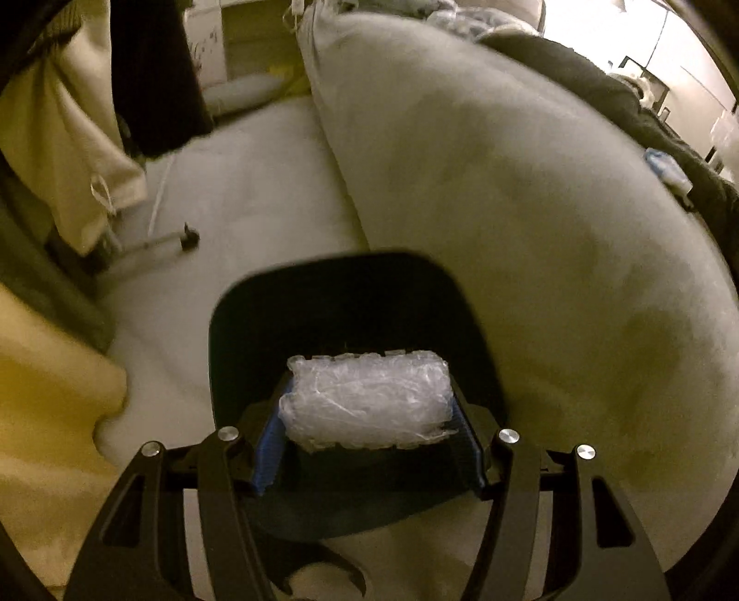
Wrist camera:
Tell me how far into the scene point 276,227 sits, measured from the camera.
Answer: approx. 61.4 cm
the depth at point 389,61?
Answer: approx. 32.4 cm
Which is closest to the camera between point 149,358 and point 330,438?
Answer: point 330,438
